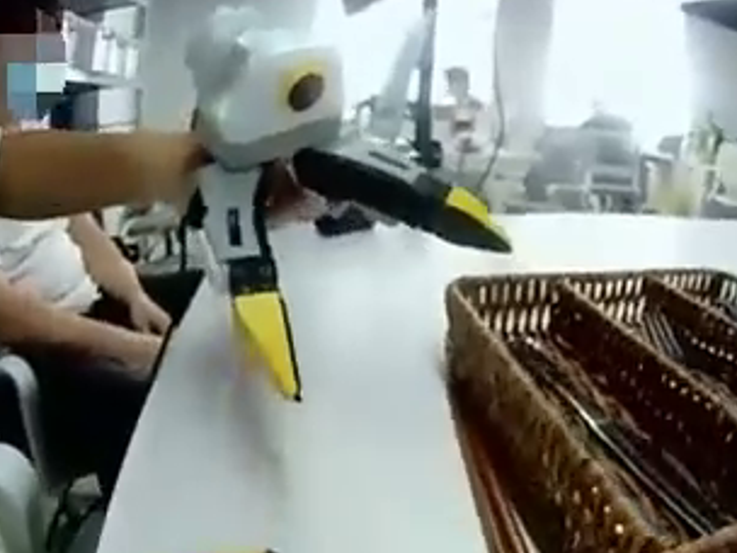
**Camera-to-spot at <713, 304> range? In m, please. Format: JSON**
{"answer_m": 0.364}

**what is distance of the spot at <500, 333> to the camera
In m, please. Format: JSON**
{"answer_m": 0.358}

**Which of these is closer to the viewer: the spot at <311, 124> or the spot at <643, 49>? Format: JSON**
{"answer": "spot at <311, 124>"}

**Give me the direct distance from the spot at <643, 49> to the spot at <452, 234>. In m, please. Format: JSON**
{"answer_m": 4.525}

**From where the camera stands, is the spot at <529, 76> or the spot at <401, 219> closer? Format: JSON**
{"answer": "spot at <401, 219>"}

**Camera distance of the spot at <452, 234>? In m, please. Format: JSON**
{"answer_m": 0.306}

